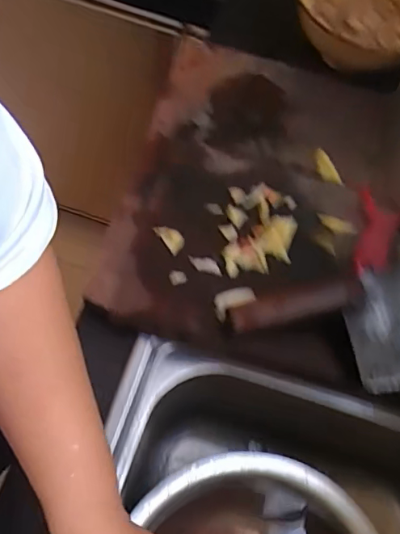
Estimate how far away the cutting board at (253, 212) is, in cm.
54.9
